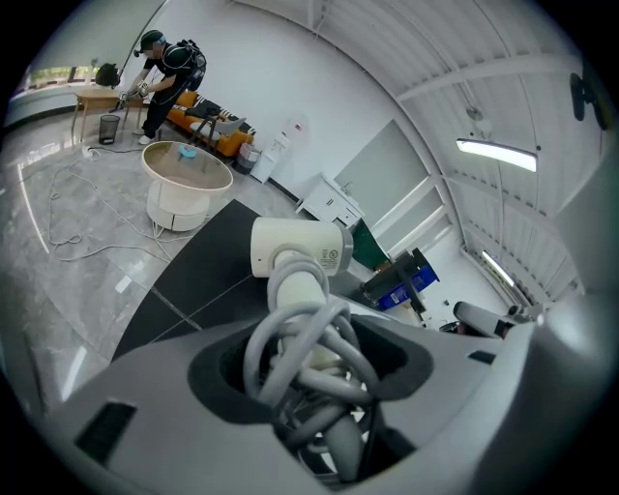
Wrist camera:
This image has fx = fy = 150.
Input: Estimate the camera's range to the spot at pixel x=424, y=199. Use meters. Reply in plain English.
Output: It's roughly 2.85 meters from the lens.
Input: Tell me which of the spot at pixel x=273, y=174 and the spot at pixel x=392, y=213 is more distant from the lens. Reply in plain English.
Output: Looks like the spot at pixel x=392, y=213.
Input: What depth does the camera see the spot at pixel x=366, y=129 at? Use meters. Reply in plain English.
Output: I'd say 2.07 meters.
